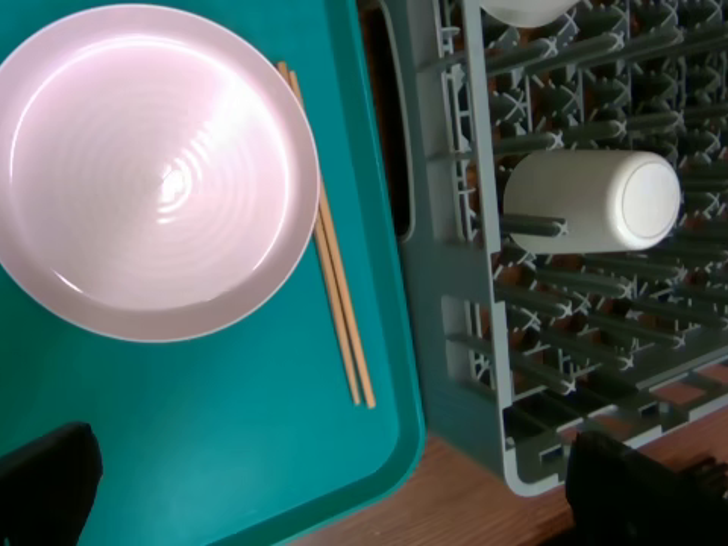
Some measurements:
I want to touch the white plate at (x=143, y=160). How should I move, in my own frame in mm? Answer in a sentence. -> The move that takes the tool tip to the white plate, in its own frame, is 112 millimetres left, 6 millimetres up and 216 millimetres forward.
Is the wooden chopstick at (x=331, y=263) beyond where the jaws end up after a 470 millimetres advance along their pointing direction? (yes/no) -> no
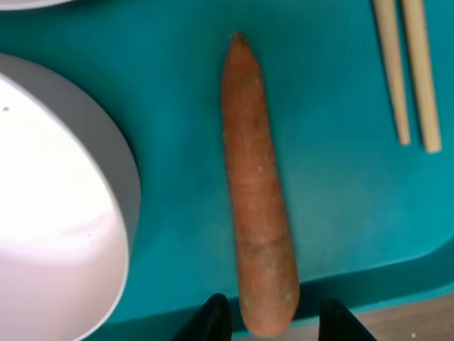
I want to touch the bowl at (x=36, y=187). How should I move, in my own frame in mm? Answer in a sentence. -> The move that takes the tool tip to the bowl at (x=36, y=187), in its own frame, is 106 millimetres left, 5 millimetres up and 67 millimetres forward.
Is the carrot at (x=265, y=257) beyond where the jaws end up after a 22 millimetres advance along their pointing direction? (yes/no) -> yes
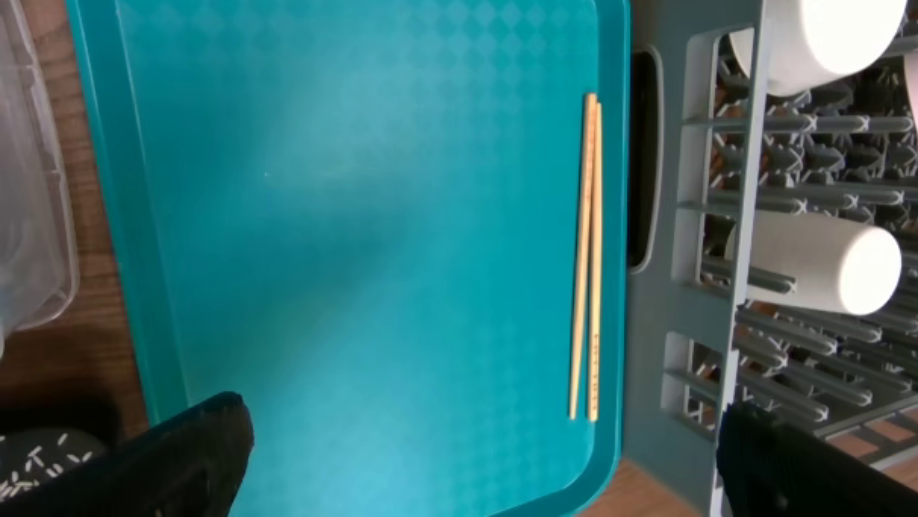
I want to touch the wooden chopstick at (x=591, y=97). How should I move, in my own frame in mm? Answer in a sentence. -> The move that takes the tool tip to the wooden chopstick at (x=591, y=97), in its own frame, is 72 millimetres right, 16 millimetres up and 275 millimetres forward.
